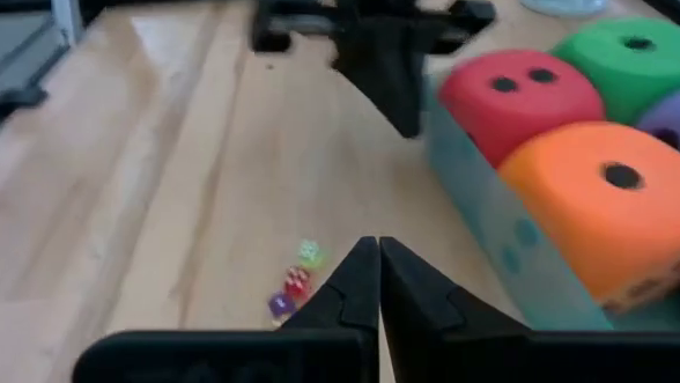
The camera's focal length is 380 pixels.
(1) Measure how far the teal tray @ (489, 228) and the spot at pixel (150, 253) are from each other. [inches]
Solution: Approximately 8.8 inches.
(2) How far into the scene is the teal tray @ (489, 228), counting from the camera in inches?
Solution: Approximately 9.1 inches.
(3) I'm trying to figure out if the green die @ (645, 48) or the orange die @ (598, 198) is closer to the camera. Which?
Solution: The orange die.
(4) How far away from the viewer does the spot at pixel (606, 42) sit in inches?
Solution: Approximately 10.1 inches.
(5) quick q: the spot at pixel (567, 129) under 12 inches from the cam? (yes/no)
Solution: Yes.
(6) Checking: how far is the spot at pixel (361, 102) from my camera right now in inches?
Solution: Approximately 14.1 inches.
